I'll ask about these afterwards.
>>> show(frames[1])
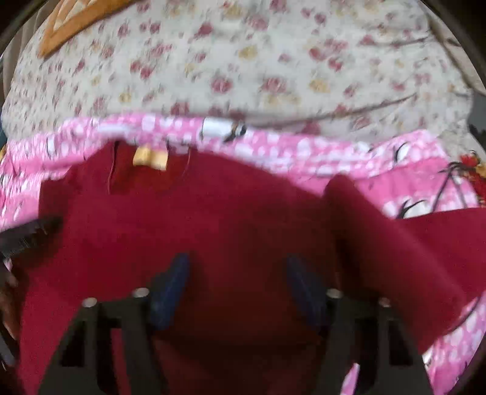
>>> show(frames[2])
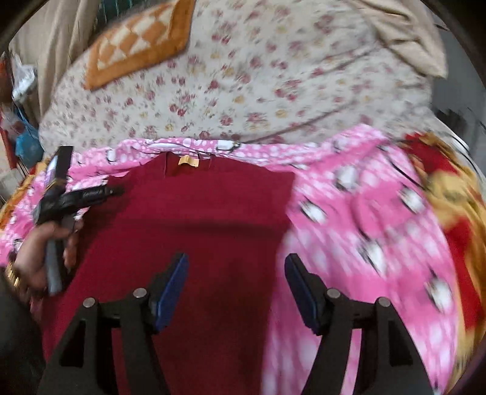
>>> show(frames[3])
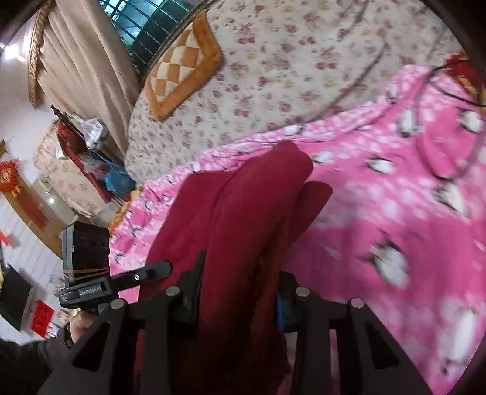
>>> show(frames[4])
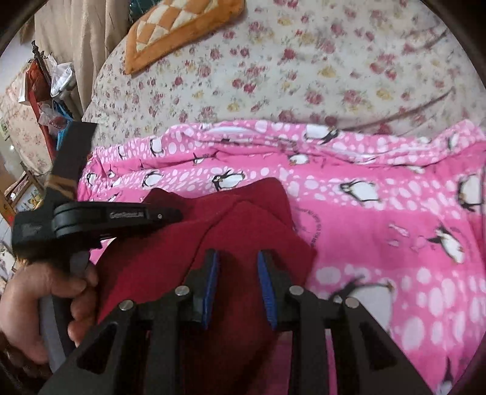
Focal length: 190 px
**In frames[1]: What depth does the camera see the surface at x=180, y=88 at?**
Roughly 188 mm

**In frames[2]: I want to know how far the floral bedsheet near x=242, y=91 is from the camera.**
Roughly 357 mm

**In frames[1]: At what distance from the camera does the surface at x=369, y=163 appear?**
Roughly 175 mm

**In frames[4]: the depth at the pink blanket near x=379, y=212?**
Roughly 144 mm

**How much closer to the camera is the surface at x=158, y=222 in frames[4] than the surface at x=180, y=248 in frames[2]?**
64 mm

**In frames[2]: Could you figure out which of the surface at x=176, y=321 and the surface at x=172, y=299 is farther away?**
The surface at x=176, y=321

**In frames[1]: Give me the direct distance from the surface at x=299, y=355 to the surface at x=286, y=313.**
Roughly 30 mm

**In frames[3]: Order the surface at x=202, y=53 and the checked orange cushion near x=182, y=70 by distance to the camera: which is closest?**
The surface at x=202, y=53

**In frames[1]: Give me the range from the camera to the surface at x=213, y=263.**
Roughly 127 mm

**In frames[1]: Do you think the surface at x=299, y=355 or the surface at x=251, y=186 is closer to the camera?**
The surface at x=299, y=355

